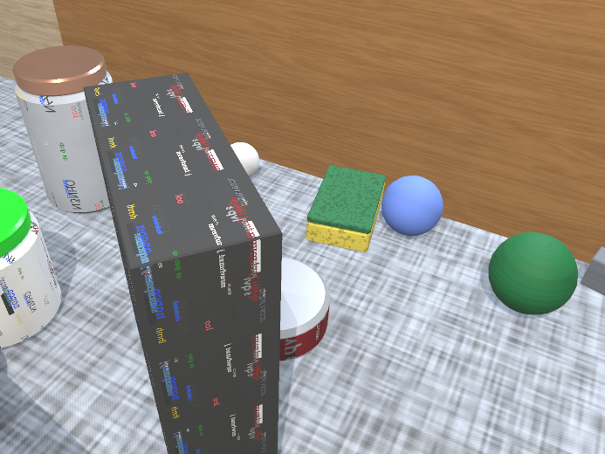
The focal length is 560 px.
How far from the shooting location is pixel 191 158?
0.263 meters

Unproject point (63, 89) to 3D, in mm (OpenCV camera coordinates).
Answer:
(-200, -115, 462)

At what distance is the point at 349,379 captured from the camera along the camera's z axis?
413mm

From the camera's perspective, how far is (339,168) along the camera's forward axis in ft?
1.878

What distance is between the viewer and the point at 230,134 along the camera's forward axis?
1008 mm

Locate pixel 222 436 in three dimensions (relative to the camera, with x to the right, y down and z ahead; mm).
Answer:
(-43, 112, 300)

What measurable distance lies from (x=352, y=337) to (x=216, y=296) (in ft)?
0.757

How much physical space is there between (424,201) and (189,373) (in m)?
0.308

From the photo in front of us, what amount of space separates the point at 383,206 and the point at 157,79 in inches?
10.38

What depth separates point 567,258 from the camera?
433mm

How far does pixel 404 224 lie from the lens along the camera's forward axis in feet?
1.677

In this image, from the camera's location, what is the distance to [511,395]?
0.408m

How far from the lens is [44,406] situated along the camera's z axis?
384mm

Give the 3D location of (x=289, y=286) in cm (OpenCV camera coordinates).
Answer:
(-1.0, 4.6, 43.4)

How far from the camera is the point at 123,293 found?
0.468 m

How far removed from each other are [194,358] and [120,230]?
0.069 metres

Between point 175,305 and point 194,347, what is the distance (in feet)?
0.099
